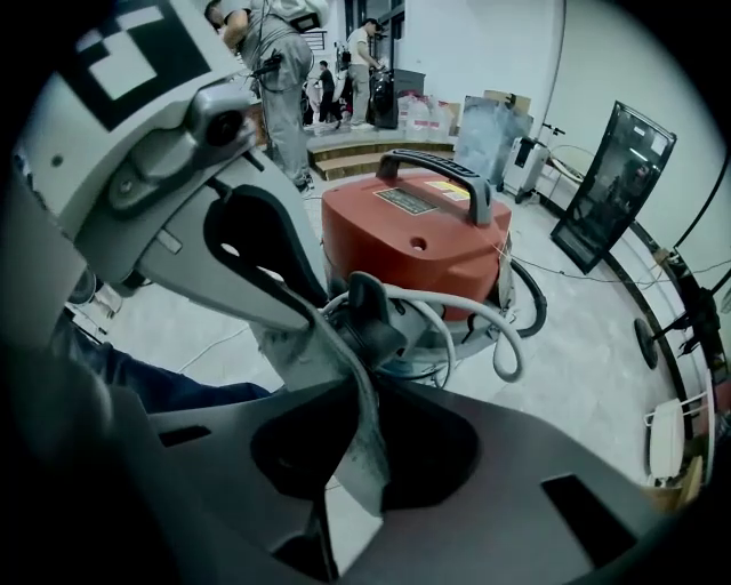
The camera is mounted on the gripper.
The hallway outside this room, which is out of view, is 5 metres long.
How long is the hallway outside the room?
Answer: 5 metres
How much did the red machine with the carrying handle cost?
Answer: I can't tell its price from the photo.
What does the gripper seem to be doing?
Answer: Handling a cord or hose by the red machine
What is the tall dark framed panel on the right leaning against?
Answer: The pale wall
Find the depth of the red vacuum cleaner at (418,246). Reply in plain English.
Answer: About 0.123 m from the camera.
